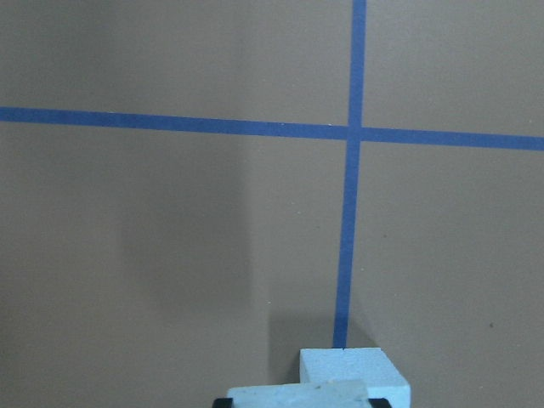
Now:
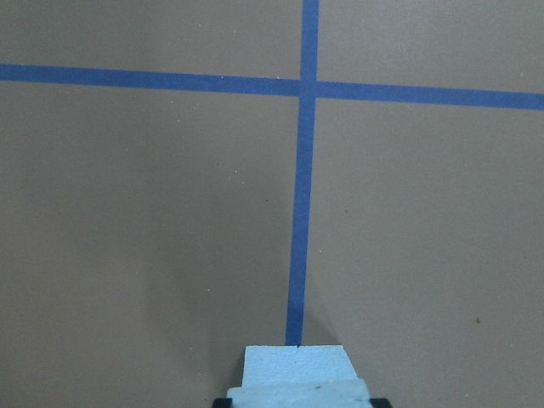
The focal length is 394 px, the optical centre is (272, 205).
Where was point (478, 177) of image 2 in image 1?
[493, 207]
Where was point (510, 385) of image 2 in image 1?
[517, 379]
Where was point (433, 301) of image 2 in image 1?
[455, 310]
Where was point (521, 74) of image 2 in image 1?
[529, 120]
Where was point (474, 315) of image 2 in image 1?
[488, 321]
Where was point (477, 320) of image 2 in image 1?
[490, 326]
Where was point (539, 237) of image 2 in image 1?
[542, 256]
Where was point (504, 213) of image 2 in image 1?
[514, 237]
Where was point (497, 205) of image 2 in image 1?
[508, 230]
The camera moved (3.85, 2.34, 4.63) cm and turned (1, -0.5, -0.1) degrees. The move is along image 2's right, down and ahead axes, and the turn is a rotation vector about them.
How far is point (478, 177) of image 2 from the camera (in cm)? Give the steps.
In image 1: (493, 207)
Lens distortion: small
Corrected for the turn = (493, 207) rotated by (-1, 0.5, 0.1) degrees = (498, 214)
Shift in y = 214 - 177 = 37 px
Pixels from centre = 214 - 205 = 9 px
Depth = (focal length * move down - pixels from centre * move ahead) / shift = (394 * 2.34 - 9 * 4.63) / 37 = (921.96 - 41.67) / 37 = 880.29 / 37 = 23.8 cm
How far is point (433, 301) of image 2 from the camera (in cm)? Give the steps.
In image 1: (455, 310)
Lens distortion: small
Corrected for the turn = (455, 310) rotated by (-1, 0.5, 0.1) degrees = (460, 318)
Shift in x = 460 - 433 = 27 px
Pixels from centre = 460 - 272 = 188 px
Depth = (focal length * move right - pixels from centre * move ahead) / shift = (394 * 3.85 - 188 * 4.63) / 27 = (1516.9 - 870.44) / 27 = 646.46 / 27 = 23.9 cm
